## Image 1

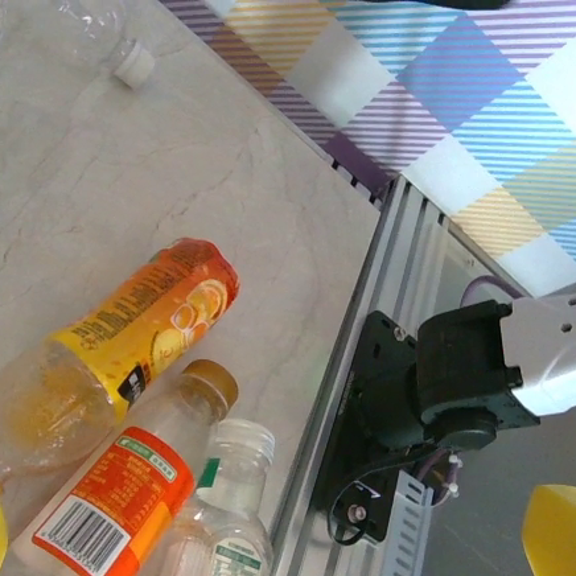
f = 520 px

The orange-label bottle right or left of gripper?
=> Left
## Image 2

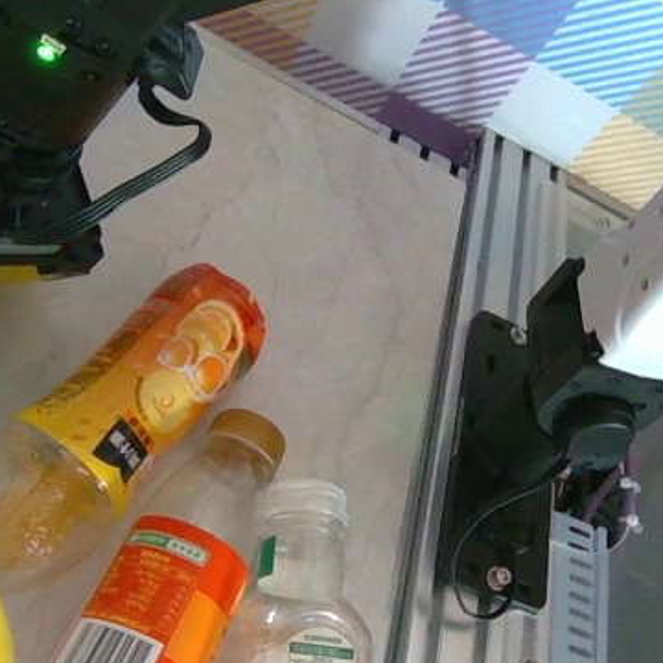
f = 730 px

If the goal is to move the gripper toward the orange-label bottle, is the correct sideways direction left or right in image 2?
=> Left
